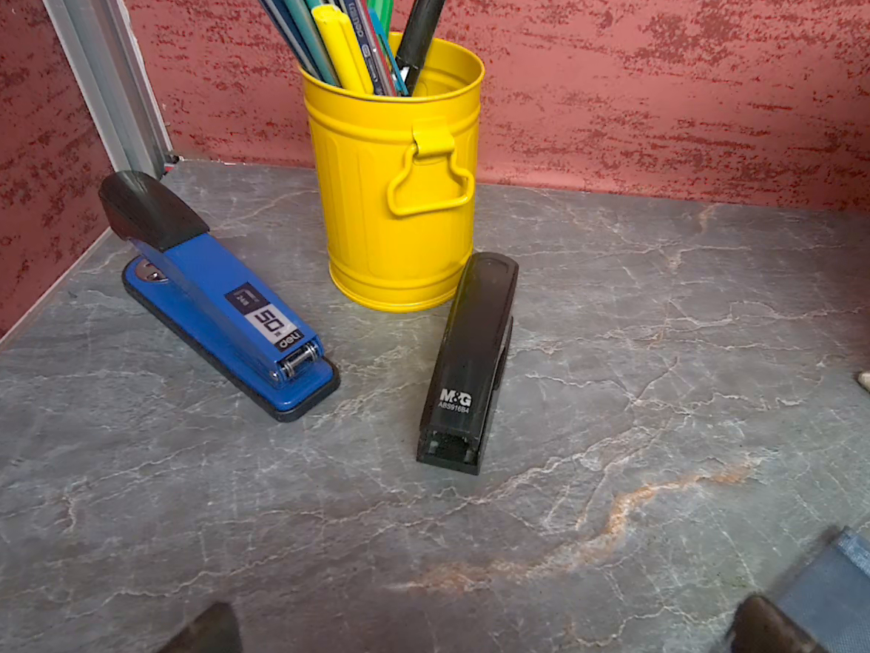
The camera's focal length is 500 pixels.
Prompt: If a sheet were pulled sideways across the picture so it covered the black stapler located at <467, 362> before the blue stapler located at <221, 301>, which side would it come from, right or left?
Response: right

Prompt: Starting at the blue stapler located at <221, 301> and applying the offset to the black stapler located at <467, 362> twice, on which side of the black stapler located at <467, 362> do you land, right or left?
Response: right

